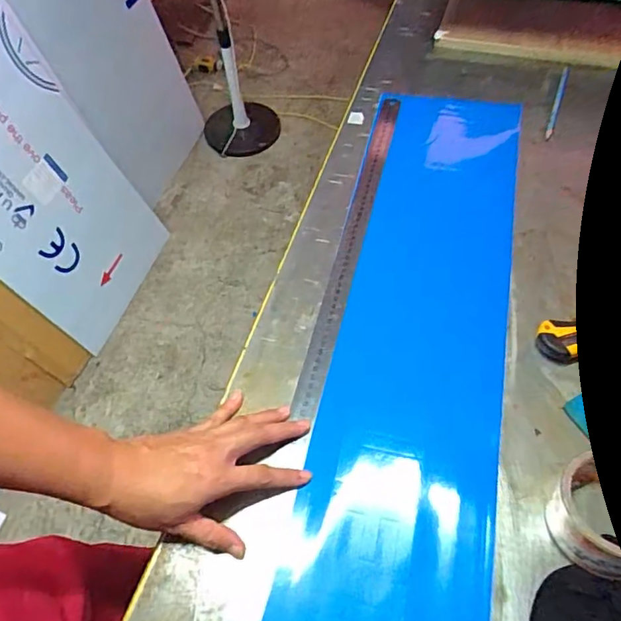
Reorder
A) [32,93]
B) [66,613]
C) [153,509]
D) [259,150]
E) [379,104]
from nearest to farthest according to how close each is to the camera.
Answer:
1. [153,509]
2. [66,613]
3. [379,104]
4. [32,93]
5. [259,150]

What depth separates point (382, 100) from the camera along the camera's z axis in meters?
0.77

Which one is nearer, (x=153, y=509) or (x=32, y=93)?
(x=153, y=509)

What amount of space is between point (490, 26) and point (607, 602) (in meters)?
0.77

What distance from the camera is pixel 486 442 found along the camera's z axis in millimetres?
498

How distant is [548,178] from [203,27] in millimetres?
1836

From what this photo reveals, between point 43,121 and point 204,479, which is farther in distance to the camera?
point 43,121

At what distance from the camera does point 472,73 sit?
803 mm

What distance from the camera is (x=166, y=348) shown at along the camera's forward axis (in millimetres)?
1438

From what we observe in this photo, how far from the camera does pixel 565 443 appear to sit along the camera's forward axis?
0.48 meters

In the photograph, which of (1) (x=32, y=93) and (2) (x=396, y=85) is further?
(1) (x=32, y=93)

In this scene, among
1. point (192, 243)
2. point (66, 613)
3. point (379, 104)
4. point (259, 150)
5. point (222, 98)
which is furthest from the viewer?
point (222, 98)

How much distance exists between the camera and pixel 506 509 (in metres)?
0.46

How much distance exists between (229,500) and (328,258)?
11.46 inches

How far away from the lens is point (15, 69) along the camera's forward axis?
4.024 feet

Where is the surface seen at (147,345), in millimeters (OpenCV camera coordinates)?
(-445, 95, 1439)

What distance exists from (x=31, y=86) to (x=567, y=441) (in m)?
1.36

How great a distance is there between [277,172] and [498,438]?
1445 mm

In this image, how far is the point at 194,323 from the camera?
1.47 metres

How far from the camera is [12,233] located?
4.013 ft

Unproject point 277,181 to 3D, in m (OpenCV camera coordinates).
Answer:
(-0.110, -0.430, 1.762)

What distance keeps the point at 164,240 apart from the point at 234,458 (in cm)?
126.0

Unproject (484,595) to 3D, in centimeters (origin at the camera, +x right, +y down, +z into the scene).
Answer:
(14.0, 22.9, 42.4)
